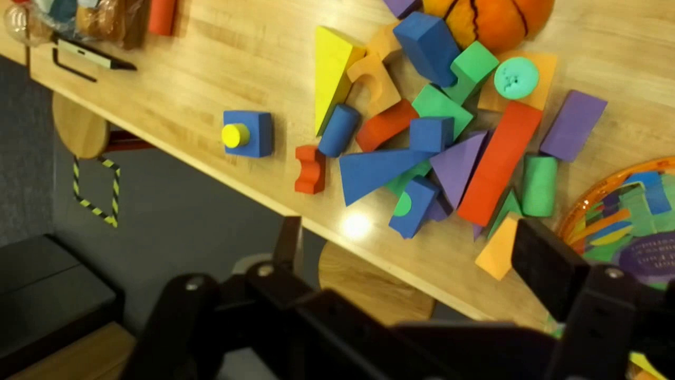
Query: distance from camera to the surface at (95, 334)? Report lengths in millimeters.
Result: 2672 mm
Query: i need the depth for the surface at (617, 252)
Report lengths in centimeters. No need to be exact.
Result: 39 cm
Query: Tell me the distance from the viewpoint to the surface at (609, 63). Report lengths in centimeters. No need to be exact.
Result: 45 cm
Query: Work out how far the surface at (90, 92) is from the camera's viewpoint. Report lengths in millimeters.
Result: 904 mm
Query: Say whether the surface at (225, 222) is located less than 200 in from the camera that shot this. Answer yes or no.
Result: yes
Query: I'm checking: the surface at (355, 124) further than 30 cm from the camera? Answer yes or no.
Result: yes
